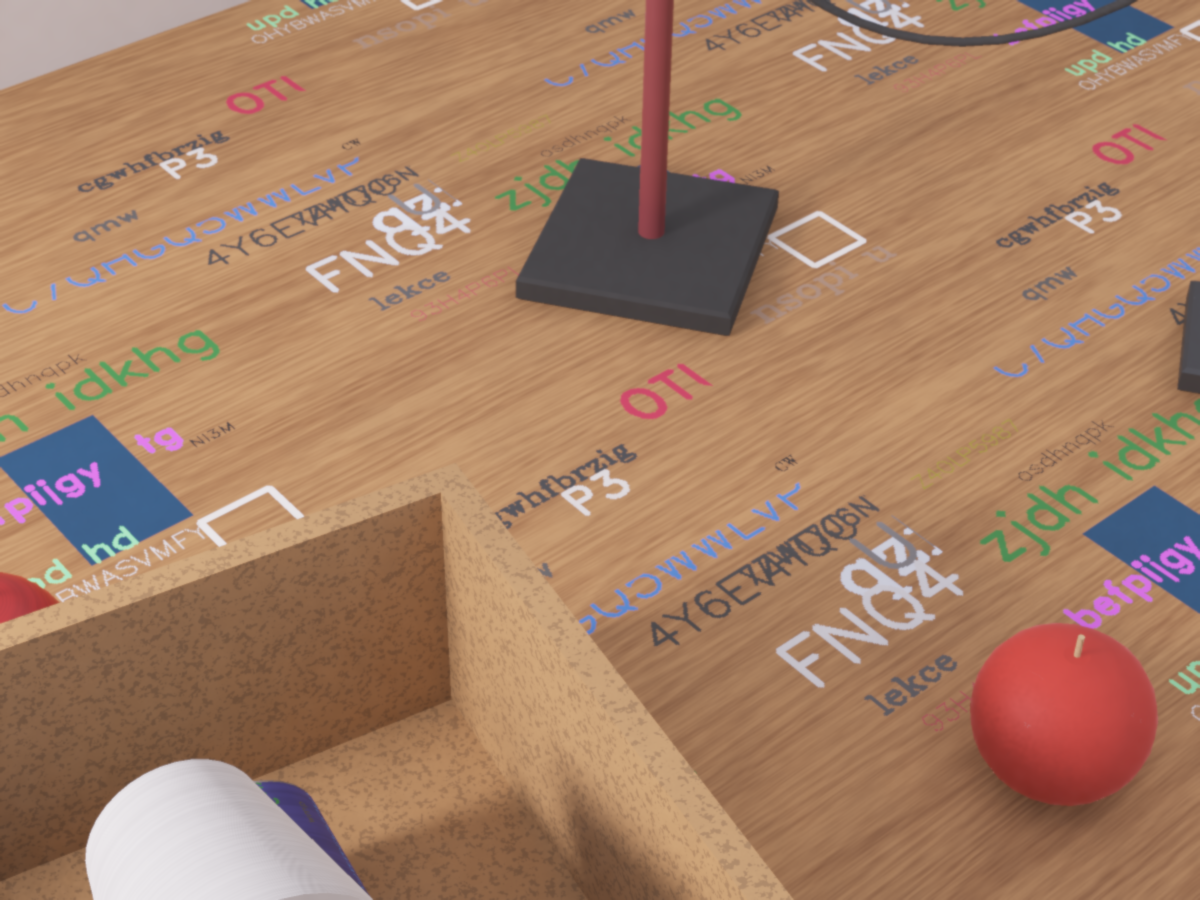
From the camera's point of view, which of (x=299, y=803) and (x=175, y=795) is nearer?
(x=175, y=795)

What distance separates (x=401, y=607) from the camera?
0.800 meters

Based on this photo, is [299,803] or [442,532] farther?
[442,532]

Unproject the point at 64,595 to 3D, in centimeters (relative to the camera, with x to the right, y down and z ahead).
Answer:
(-23.7, 6.4, 89.7)

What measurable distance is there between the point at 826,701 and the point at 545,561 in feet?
0.480

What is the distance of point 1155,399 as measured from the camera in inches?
39.81

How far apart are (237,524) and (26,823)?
206 millimetres

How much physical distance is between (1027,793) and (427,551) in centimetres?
25.3

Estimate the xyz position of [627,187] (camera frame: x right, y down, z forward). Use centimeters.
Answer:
(1.5, -14.5, 112.1)

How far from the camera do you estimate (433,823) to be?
0.800 meters

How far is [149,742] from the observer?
2.534 ft

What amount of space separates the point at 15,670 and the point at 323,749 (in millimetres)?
151

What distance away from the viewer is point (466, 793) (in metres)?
0.811

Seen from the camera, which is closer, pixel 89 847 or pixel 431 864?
pixel 89 847

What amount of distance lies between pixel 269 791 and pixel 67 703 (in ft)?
0.267

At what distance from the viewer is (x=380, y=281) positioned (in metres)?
1.077

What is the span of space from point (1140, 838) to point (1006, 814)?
0.053 m

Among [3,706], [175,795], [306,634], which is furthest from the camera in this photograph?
[306,634]

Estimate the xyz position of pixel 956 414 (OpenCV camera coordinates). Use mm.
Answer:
(176, -18, 1000)

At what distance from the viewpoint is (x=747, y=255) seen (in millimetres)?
1074

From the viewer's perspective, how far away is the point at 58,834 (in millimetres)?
777

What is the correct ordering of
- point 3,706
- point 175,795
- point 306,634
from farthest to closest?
point 306,634, point 3,706, point 175,795

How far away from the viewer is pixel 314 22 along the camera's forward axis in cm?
128.6
